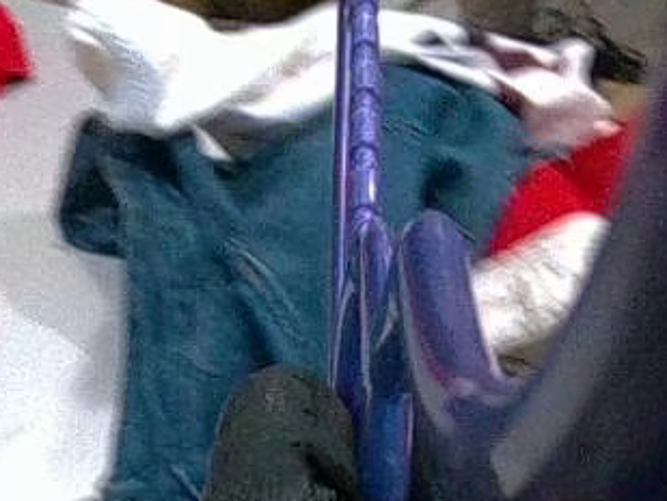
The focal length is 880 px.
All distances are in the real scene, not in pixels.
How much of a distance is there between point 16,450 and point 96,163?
19.5cm

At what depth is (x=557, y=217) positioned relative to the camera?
412 millimetres

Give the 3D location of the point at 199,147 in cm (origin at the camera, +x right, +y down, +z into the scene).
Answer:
(-6.8, -5.1, 43.9)

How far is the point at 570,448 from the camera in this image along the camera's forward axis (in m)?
0.065

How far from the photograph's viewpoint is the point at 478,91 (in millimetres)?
440

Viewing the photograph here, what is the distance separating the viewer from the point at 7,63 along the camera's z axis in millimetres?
729

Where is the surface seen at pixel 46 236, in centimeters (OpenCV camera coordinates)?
(-16.8, -0.8, 49.9)

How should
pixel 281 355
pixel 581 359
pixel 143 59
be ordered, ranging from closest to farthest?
pixel 581 359
pixel 281 355
pixel 143 59

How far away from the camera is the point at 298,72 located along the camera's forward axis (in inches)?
17.78

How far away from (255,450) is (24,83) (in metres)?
0.729

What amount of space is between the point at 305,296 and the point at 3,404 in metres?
0.147

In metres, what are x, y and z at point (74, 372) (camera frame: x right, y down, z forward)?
(-0.118, 0.056, 0.386)

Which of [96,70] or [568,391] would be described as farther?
[96,70]

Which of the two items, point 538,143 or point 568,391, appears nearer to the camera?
point 568,391

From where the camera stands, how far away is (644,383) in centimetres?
6.3

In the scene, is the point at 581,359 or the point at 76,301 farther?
the point at 76,301

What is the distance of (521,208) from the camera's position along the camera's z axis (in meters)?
0.414

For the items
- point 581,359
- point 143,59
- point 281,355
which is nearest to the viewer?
point 581,359

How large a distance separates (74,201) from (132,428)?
196mm

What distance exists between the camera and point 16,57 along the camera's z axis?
29.36 inches

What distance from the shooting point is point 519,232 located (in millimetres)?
400

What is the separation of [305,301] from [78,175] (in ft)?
0.741

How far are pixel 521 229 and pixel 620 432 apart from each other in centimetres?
34.4
